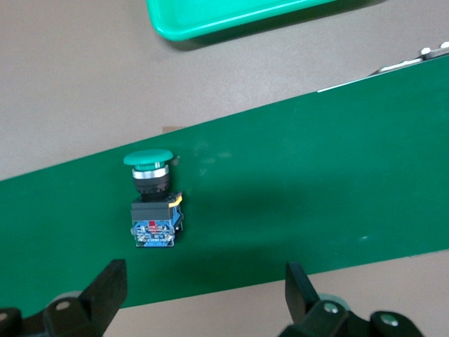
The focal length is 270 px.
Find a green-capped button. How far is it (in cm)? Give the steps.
Position in the image: (147, 159)
Edge pixels: (124, 162), (171, 157)
Apparent span = √((171 - 124)² + (162 - 157)²) = 47 px
Real span ≈ 3.9 cm
Distance from the camera = focal length · real span / apparent span = 270 · 3.9 / 47 = 22.4 cm
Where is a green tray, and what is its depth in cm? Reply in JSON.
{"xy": [179, 20], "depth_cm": 28.9}
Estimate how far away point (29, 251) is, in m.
0.262
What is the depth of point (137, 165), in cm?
21.9
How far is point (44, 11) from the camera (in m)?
0.311
